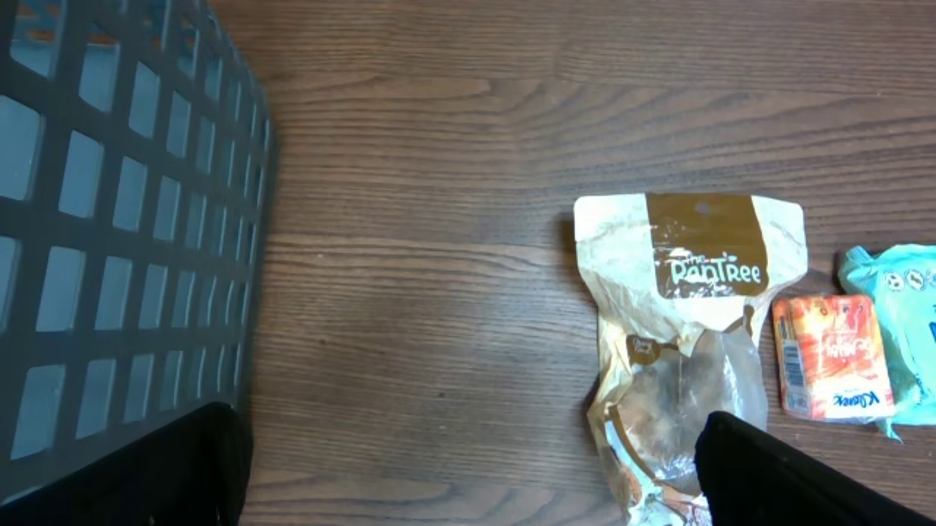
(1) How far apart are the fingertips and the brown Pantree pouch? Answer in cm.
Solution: 22.4 cm
